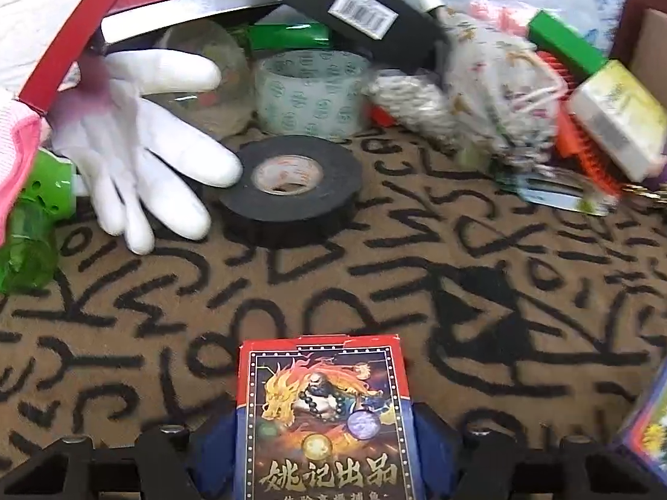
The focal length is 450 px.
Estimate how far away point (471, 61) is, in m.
0.217
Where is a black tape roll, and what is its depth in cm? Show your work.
Location: (293, 196)
Edges: (222, 192), (358, 192)
Size in pixels = 358 - 222 = 136 px
Actual size: about 6.7 cm
Depth = focal length * actual size / size in pixels = 450 * 6.7 / 136 = 22.2 cm
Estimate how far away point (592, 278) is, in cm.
20.0
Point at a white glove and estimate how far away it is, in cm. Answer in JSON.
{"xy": [122, 142], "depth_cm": 21.9}
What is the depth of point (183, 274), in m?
0.201
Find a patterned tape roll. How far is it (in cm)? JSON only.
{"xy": [306, 93], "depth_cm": 25.5}
